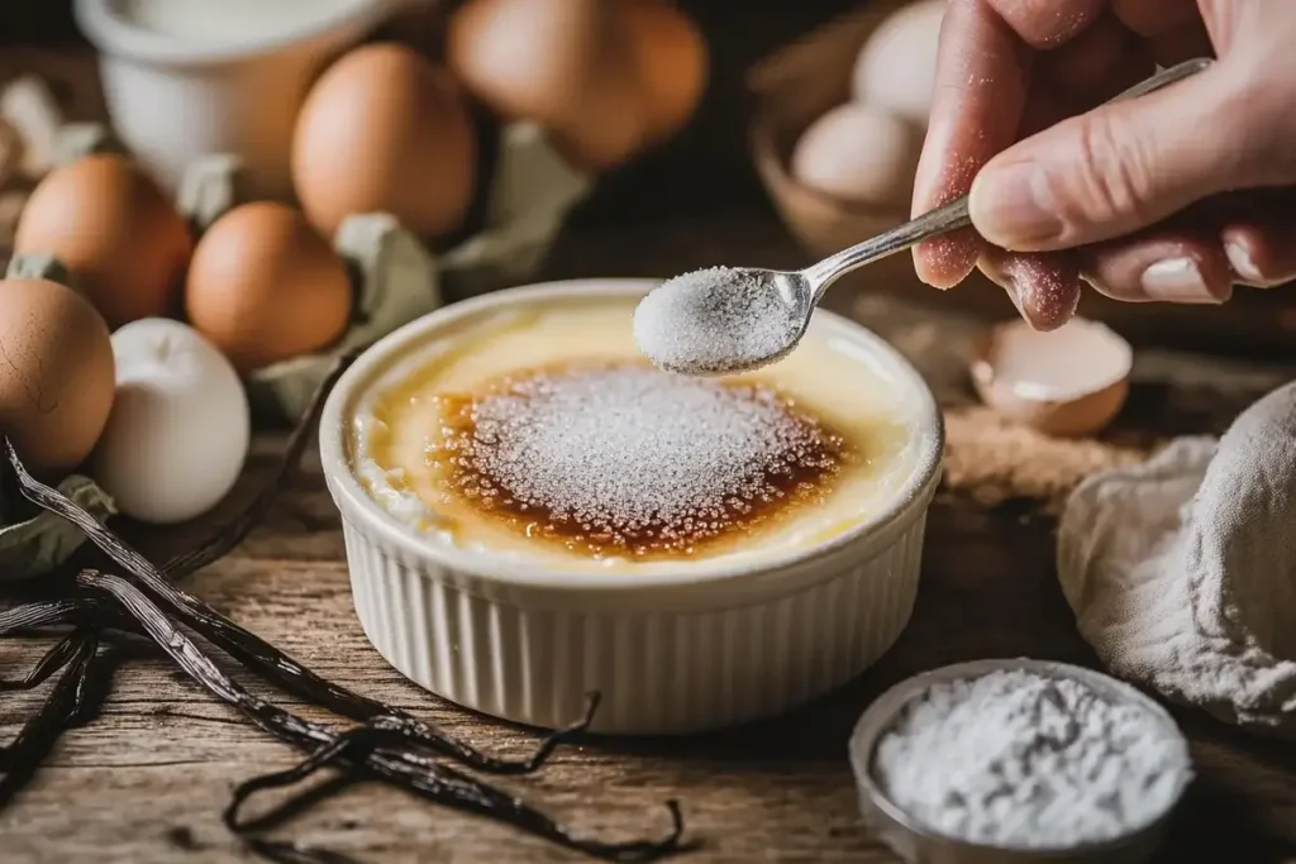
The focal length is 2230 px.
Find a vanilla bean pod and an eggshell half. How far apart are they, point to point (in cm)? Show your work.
Vanilla bean pod: at (265, 649), depth ~ 46.6 cm
Eggshell half: at (1054, 376), depth ~ 56.5 cm
Gap across the image ~ 19.3 cm
Depth gap = 56.5 - 46.6 = 9.9 cm
Distance = sqrt(gap across the image**2 + depth gap**2) = sqrt(19.3**2 + 9.9**2) = 21.7 cm
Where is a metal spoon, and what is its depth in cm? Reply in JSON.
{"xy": [735, 295], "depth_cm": 48.4}
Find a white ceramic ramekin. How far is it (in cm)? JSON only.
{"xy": [627, 616], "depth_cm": 43.9}
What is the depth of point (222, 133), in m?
0.599
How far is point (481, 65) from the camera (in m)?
0.611
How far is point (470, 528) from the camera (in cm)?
46.1
